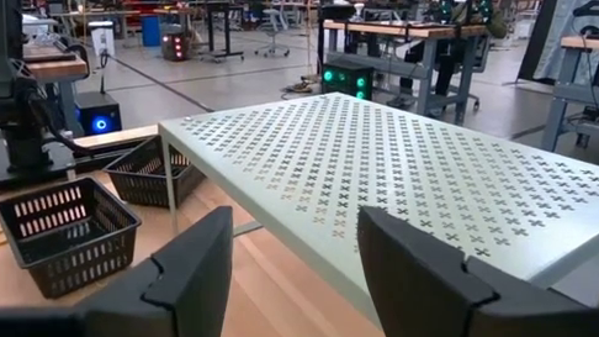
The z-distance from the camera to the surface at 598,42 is 2.45 meters.
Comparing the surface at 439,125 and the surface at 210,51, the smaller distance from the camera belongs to the surface at 439,125.
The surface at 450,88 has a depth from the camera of 3.78 meters.
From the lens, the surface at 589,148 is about 3.06 meters away.
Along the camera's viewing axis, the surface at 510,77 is 5.35 meters out.
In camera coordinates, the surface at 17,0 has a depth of 0.53 meters.
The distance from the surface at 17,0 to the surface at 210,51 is 5.06 meters.
